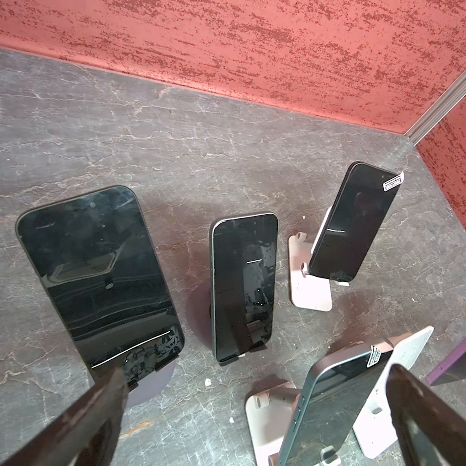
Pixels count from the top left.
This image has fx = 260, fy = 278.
[request] If the camera had to face away from the blue-edged phone located at (322, 403), which way would it rotate, left or right?
[reply] left
[request] Which way should a wrist camera swing, right or left, to re-center its view from the blue-edged phone located at (322, 403) to the large phone located at (96, 279)?
[reply] left
[request] Pulling a blind down over this picture from the top, which disappears first: the blue-edged phone located at (322, 403) or the labelled phone located at (350, 221)?
[reply] the labelled phone
[request] If the round dark stand located at (157, 387) must leave the photo by the nearest side, which way does it travel, right or left?
[reply] left
[request] To drag the slimmer phone located at (243, 282) away from the large phone located at (96, 279), should I pull it rightward in the picture?
[reply] yes
